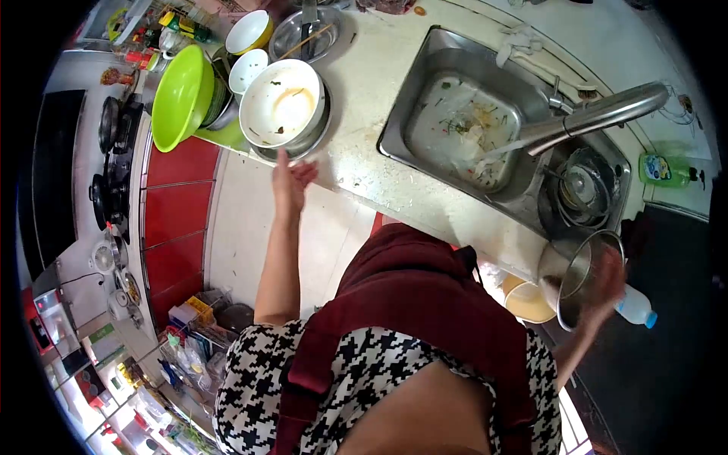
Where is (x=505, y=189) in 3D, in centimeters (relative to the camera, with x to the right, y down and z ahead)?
(39.4, -12.1, 59.4)

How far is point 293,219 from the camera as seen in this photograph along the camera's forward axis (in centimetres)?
38.4

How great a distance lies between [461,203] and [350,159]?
253 millimetres

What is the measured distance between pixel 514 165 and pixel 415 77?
0.386 meters

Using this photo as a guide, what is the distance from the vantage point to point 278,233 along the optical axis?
0.360 metres

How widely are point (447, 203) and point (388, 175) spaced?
0.137 m

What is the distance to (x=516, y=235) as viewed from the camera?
1.474 ft

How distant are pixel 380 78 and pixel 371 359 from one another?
507 mm

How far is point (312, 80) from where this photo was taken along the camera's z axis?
43.5cm

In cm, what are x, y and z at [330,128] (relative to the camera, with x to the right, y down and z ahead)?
(-8.9, -22.5, 46.8)

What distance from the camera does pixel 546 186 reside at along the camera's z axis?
0.491 meters

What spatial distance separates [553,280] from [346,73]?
644mm

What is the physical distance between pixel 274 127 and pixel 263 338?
1.527 feet

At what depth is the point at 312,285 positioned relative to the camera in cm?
160.6

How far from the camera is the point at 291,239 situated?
0.378 m

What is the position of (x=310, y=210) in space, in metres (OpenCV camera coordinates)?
(-0.365, -0.120, 1.348)

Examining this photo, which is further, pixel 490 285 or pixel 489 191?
pixel 490 285

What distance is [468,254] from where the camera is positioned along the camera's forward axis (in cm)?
38.0

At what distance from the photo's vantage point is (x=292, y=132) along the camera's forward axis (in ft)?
1.560
